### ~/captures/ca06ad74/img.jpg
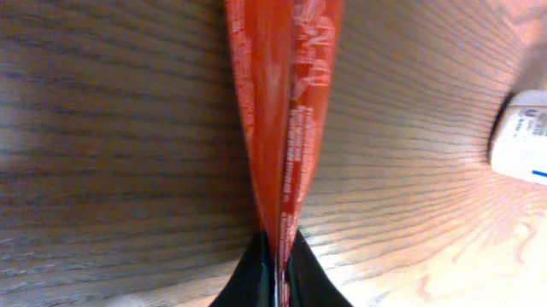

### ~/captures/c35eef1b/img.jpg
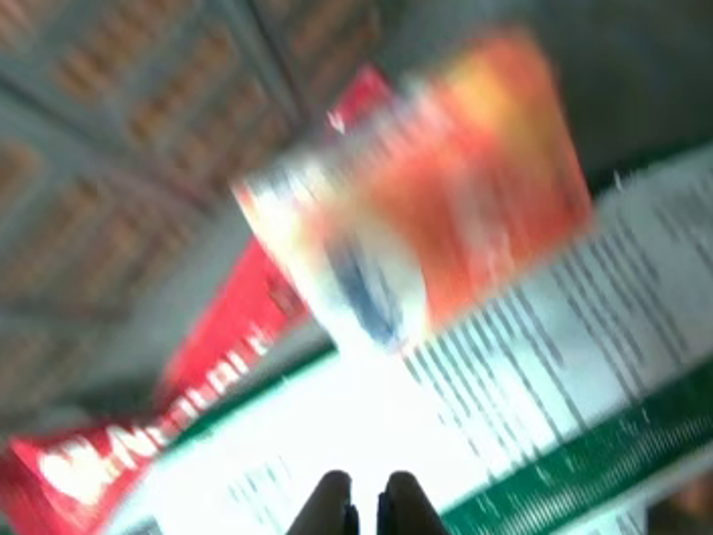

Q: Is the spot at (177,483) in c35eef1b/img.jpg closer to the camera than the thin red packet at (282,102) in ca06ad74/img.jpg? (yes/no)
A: No.
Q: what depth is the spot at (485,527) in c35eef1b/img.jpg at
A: 6.8 inches.
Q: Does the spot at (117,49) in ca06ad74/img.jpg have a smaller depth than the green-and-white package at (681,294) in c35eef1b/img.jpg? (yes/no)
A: Yes.
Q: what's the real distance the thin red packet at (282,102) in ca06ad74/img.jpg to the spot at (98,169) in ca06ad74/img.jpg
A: 1.9 inches.
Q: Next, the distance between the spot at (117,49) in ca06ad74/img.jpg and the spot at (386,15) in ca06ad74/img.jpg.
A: 3.8 inches.
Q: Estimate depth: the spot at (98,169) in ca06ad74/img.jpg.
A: 2.6 inches.
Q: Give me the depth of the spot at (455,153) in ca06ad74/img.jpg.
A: 7.1 inches.
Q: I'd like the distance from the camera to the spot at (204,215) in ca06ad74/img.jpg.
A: 3.4 inches.
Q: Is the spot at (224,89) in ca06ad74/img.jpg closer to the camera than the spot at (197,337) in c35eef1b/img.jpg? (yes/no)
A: Yes.
